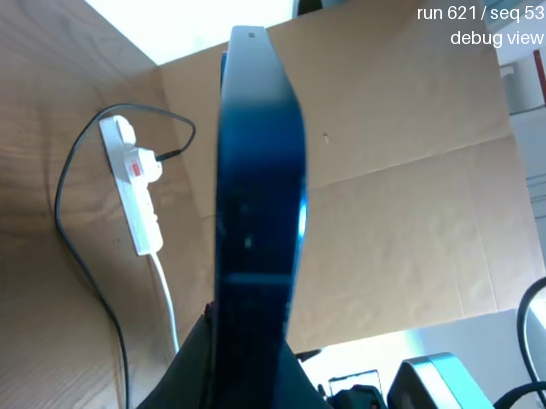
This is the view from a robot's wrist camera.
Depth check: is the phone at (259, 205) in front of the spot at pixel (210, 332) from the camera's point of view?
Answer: Yep.
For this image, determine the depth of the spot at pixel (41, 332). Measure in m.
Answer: 0.297
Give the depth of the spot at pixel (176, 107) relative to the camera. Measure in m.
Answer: 0.939
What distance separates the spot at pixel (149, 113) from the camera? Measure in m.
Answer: 0.757
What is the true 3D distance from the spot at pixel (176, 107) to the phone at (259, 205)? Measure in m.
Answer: 0.956
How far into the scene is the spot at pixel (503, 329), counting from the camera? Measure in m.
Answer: 2.795
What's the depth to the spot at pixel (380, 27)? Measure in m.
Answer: 0.860
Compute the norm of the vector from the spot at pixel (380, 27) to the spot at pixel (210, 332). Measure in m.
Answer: 0.927
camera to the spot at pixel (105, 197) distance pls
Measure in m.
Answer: 0.471
